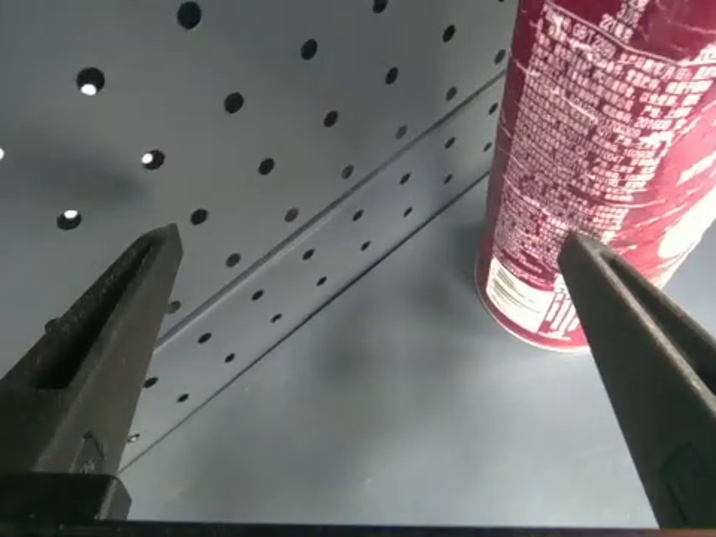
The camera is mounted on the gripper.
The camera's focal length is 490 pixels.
Camera-to-pixel (557,375) range (centimetres)?
Answer:
19.5
If you stretched a string from pixel (557,375) straight to pixel (375,406), how long would it be (centimetres)?
Answer:
7.2
What's the length of the vector from pixel (500,442) to pixel (202,87) (centimetres)?
Answer:
15.6
depth from camera for pixel (460,172)
Measure in centimetres.
Answer:
22.4
Depth reading at pixel (500,442) (centimetres)?
Answer:
18.4
